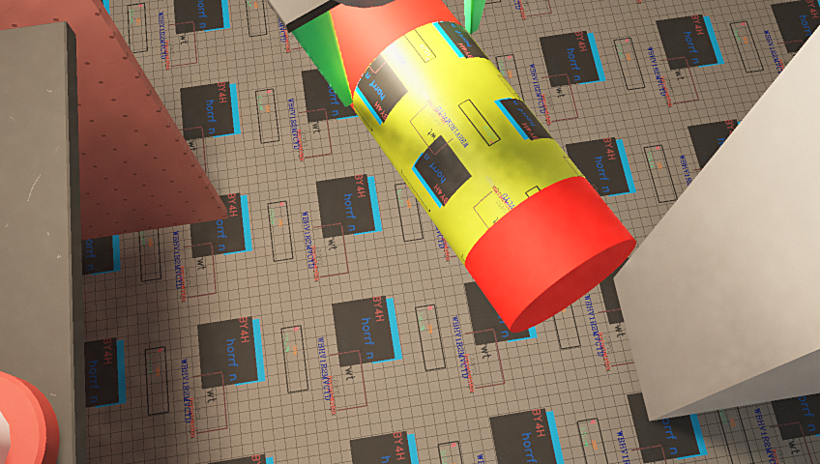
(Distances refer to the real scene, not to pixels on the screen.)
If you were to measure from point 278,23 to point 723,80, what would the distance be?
0.927 m

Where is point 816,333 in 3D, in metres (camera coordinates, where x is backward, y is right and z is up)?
(-0.832, 0.414, -0.104)

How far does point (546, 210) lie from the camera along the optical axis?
380 mm

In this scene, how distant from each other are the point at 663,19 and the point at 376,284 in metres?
0.828

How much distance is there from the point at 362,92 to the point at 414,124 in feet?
0.133

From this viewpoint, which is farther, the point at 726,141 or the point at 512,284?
the point at 726,141

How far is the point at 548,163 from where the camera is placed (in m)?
0.394

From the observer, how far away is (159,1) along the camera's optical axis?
1736mm

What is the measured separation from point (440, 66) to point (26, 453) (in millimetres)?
491

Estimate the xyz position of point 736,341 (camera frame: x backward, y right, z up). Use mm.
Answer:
(-1026, 410, -138)

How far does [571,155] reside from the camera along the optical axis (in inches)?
63.41

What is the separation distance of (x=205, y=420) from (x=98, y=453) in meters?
0.192

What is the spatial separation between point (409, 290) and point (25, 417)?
0.904 m

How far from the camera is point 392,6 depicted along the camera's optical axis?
428 mm

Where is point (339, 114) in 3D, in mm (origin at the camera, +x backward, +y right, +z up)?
(-1644, -141, 237)

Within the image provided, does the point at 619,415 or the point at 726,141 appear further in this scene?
the point at 619,415

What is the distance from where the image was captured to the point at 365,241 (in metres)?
1.554

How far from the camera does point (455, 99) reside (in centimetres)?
40.5

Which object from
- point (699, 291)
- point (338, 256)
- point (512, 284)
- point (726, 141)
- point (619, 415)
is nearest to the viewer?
point (512, 284)

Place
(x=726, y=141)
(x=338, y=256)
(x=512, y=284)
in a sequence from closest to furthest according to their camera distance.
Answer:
(x=512, y=284), (x=726, y=141), (x=338, y=256)

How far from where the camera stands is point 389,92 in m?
0.419

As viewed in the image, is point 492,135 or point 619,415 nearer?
point 492,135

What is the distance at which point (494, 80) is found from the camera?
418 millimetres
